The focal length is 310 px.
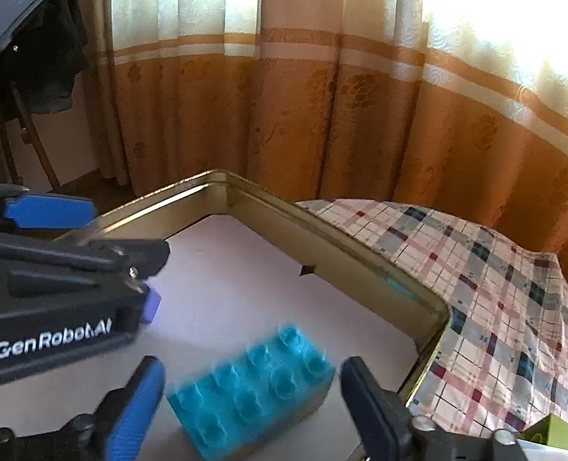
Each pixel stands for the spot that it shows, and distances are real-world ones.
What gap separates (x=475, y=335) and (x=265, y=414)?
186mm

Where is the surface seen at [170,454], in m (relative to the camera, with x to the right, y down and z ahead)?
(-0.051, 0.102, 0.105)

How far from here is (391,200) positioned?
2.008 feet

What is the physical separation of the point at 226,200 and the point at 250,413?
0.574ft

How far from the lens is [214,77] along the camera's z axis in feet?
2.558

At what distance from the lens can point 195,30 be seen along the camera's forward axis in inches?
28.41

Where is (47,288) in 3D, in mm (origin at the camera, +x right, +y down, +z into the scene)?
(-56, 12, 55)

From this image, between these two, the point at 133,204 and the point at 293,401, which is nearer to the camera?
the point at 293,401

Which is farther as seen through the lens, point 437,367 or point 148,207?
point 148,207

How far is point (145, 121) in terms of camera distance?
1075 millimetres

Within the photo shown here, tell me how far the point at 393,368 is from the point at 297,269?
0.305ft

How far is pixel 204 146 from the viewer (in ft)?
3.099

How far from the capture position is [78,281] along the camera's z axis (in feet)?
0.207

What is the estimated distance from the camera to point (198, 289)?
0.621 ft

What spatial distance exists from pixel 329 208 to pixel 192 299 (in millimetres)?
167

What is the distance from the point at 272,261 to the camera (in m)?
0.214

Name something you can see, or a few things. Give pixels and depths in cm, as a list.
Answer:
- turquoise brick (253,404): 9.6 cm
- plaid-covered table (497,287): 23.7 cm
- gold tin tray (422,297): 15.0 cm

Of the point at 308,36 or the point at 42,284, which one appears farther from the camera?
the point at 308,36
